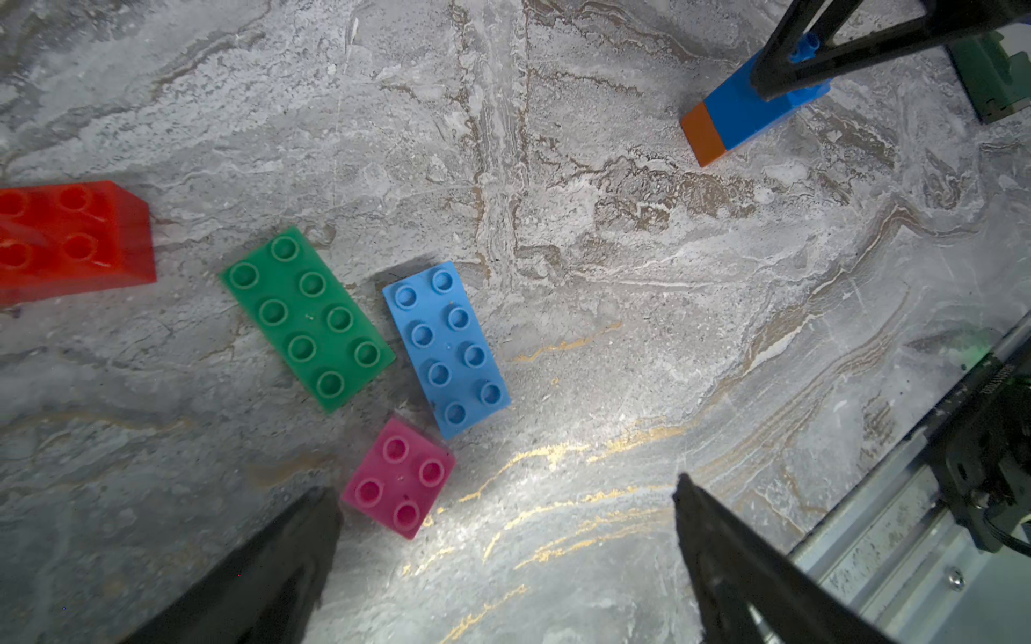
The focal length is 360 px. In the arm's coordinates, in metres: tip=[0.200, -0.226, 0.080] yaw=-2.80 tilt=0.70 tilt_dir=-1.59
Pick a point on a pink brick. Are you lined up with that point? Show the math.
Pink brick: at (399, 478)
Going straight down, the gripper lands at: (463, 453)
Offset right in the picture ≈ -0.028 m
Offset up in the picture ≈ -0.003 m
Picture right, in the arm's axes = (cos(yaw), sin(yaw)) = (cos(-2.80), sin(-2.80)) = (-0.942, -0.335)
Picture up, in the arm's axes = (-sin(yaw), cos(yaw)) = (0.335, -0.942)
Move = offset right × picture right + offset up × picture up = -0.028 × (-0.942, -0.335) + (-0.003) × (0.335, -0.942) = (0.025, 0.012) m
Target = tip + move = (0.200, -0.226) + (0.025, 0.012) = (0.225, -0.214) m
Distance to move = √(0.025² + 0.012²) = 0.028 m
Lined up (within 0.02 m)? 0.028 ≥ 0.02, so no
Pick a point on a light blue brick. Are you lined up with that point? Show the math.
Light blue brick: at (445, 348)
Going straight down, the gripper lands at: (463, 453)
Offset right in the picture ≈ -0.011 m
Offset up in the picture ≈ 0.043 m
Picture right, in the arm's axes = (cos(yaw), sin(yaw)) = (cos(-2.80), sin(-2.80)) = (-0.942, -0.335)
Picture up, in the arm's axes = (-sin(yaw), cos(yaw)) = (0.335, -0.942)
Move = offset right × picture right + offset up × picture up = -0.011 × (-0.942, -0.335) + 0.043 × (0.335, -0.942) = (0.025, -0.037) m
Target = tip + move = (0.200, -0.226) + (0.025, -0.037) = (0.225, -0.263) m
Distance to move = √(0.025² + (-0.037)²) = 0.045 m
Lined up (within 0.02 m)? 0.045 ≥ 0.02, so no
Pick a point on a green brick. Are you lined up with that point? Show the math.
Green brick: at (306, 318)
Going straight down, the gripper lands at: (463, 453)
Offset right in the picture ≈ -0.064 m
Offset up in the picture ≈ 0.053 m
Picture right, in the arm's axes = (cos(yaw), sin(yaw)) = (cos(-2.80), sin(-2.80)) = (-0.942, -0.335)
Picture up, in the arm's axes = (-sin(yaw), cos(yaw)) = (0.335, -0.942)
Move = offset right × picture right + offset up × picture up = -0.064 × (-0.942, -0.335) + 0.053 × (0.335, -0.942) = (0.078, -0.028) m
Target = tip + move = (0.200, -0.226) + (0.078, -0.028) = (0.278, -0.254) m
Distance to move = √(0.078² + (-0.028)²) = 0.083 m
Lined up (within 0.02 m)? 0.083 ≥ 0.02, so no
